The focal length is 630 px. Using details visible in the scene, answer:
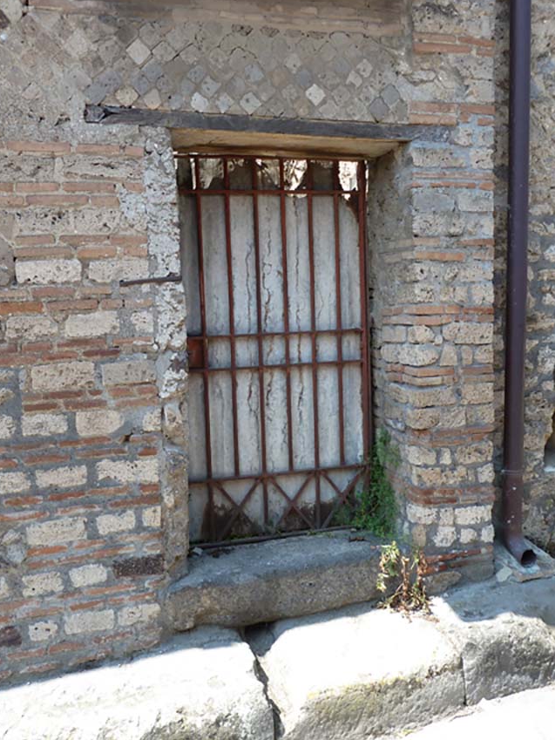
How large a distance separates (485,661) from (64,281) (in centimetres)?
272

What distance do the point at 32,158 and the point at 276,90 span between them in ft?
3.90

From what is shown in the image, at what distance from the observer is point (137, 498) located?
2985 mm

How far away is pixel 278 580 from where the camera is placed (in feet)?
10.6

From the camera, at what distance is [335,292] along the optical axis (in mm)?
3682

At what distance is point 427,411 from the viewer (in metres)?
3.40

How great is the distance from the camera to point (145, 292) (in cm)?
293

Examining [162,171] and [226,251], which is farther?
[226,251]

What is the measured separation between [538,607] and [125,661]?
2.16m

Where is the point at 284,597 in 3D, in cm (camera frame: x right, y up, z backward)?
(4, -117, -325)

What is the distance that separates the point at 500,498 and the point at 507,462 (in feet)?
0.81

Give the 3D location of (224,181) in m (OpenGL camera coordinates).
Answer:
(-0.29, 1.03, -3.42)

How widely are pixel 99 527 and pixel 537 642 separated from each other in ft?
7.44

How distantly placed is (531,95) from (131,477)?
3127mm

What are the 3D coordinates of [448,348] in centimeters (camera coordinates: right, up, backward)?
(92, 12, -340)

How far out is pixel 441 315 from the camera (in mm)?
3375

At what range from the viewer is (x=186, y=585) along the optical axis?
3104 millimetres

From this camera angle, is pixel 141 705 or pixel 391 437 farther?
pixel 391 437

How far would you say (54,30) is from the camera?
108 inches

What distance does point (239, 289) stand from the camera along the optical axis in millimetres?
3500

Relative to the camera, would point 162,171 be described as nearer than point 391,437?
Yes
